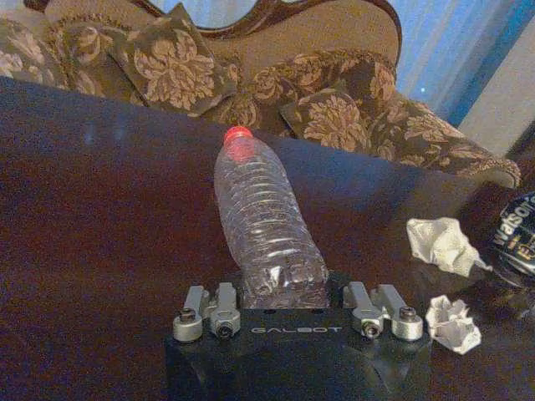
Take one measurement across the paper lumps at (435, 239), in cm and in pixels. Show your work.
True size: about 7.4 cm
Endpoints: (422, 219), (461, 276)
Size in the image = sqrt((461 - 422)^2 + (276 - 219)^2) = 69 px
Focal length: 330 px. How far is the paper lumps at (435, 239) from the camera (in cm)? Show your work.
Depth = focal length * true size / size in the image = 330 * 7.4 / 69 = 35.4 cm
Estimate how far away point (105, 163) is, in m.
0.31
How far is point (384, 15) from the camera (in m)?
1.62
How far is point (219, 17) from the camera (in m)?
2.07
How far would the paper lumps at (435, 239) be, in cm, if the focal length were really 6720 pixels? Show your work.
Depth = focal length * true size / size in the image = 6720 * 7.4 / 69 = 720.7 cm
